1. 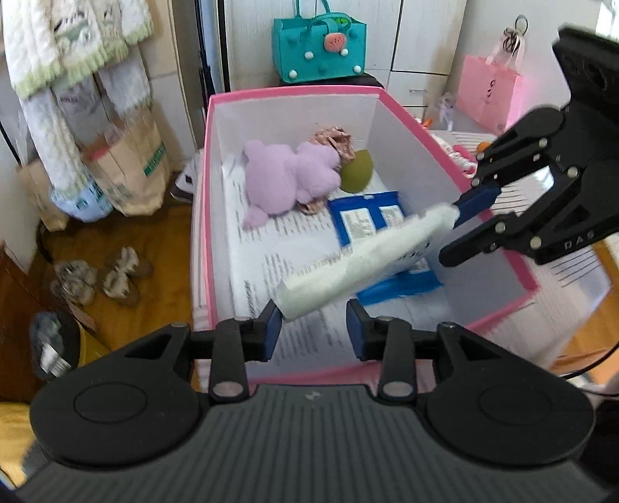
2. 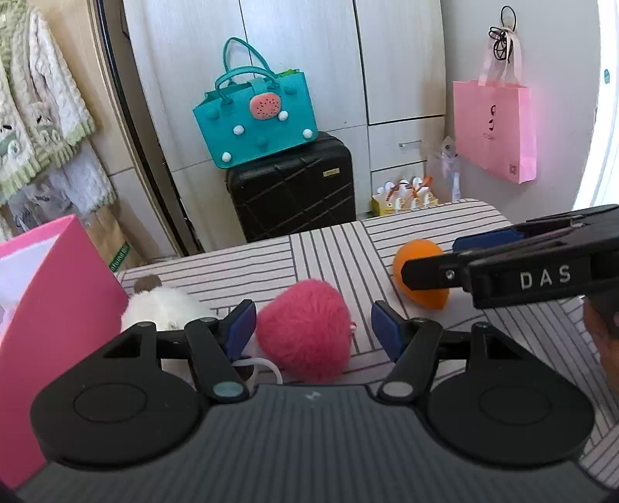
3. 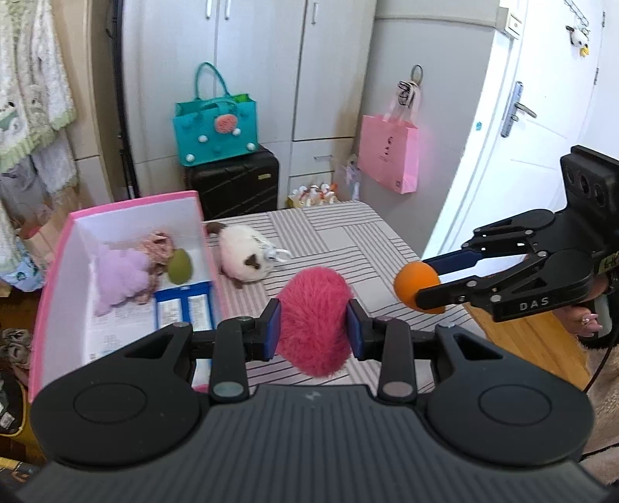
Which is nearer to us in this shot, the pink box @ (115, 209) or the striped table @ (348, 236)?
The pink box
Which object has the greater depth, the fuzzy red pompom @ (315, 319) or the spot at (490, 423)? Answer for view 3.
The fuzzy red pompom @ (315, 319)
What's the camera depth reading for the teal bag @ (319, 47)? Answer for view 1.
72 centimeters
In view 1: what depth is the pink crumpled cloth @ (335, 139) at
30 centimeters
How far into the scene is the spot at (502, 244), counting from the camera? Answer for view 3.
21 centimeters
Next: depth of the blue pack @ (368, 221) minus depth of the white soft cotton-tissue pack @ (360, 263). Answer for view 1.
13 centimeters
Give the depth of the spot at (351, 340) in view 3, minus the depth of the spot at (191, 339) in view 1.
3 centimeters
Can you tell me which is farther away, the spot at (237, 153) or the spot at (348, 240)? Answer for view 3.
The spot at (237, 153)
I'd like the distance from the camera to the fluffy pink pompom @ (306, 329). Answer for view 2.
15 centimeters
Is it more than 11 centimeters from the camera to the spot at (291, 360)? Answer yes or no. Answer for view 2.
Yes
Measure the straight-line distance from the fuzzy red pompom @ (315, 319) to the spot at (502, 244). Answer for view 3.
18 centimeters
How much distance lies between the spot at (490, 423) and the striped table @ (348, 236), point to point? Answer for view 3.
47 centimeters
